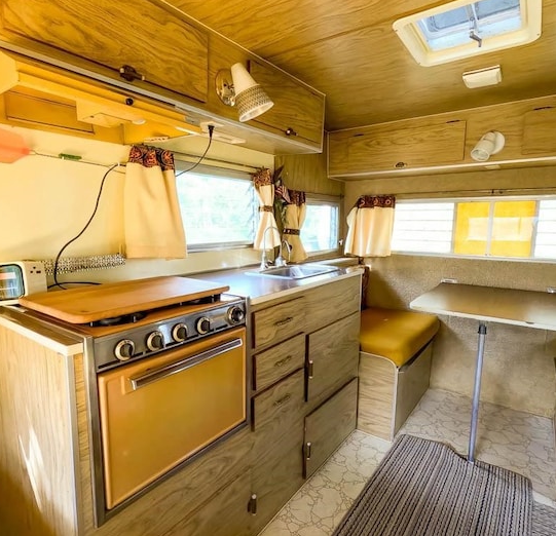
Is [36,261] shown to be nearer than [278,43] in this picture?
Yes

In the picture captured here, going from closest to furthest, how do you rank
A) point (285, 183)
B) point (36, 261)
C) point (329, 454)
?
point (36, 261) → point (329, 454) → point (285, 183)

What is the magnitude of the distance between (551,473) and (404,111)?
2473mm

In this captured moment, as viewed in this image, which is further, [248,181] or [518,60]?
[248,181]

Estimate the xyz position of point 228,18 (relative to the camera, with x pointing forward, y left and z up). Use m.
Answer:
(1.37, 0.19, 0.95)

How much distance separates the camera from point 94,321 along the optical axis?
98 cm

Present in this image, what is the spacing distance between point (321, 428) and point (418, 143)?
83.6 inches

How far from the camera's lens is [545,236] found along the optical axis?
2.65 m

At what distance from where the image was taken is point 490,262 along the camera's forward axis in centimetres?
284

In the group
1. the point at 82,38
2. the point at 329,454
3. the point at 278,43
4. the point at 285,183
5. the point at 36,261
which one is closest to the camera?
the point at 82,38

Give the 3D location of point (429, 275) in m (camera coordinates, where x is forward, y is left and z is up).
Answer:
(3.11, -1.33, -0.07)

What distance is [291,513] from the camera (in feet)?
5.72

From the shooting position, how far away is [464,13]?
56.7 inches

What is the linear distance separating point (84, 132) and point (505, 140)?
247 cm

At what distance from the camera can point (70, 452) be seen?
90cm

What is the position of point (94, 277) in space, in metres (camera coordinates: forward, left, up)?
(1.55, 0.80, -0.04)

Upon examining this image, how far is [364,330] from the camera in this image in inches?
103

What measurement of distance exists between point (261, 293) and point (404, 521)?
4.38 ft

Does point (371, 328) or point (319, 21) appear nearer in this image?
point (319, 21)

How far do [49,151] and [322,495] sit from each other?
2.06 m

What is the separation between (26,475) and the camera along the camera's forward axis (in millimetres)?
1122

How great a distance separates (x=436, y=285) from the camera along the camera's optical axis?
301 centimetres

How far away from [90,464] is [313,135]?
6.21 ft
